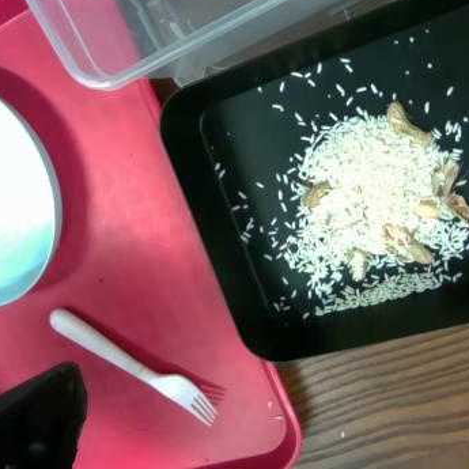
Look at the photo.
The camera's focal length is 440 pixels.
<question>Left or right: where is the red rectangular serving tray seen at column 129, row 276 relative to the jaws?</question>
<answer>left</answer>
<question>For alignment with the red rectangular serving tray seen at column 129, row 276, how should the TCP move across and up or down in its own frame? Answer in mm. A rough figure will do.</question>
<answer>131 mm to the left, then 108 mm down</answer>
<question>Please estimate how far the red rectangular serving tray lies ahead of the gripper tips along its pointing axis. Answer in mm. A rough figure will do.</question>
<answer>approximately 221 mm</answer>
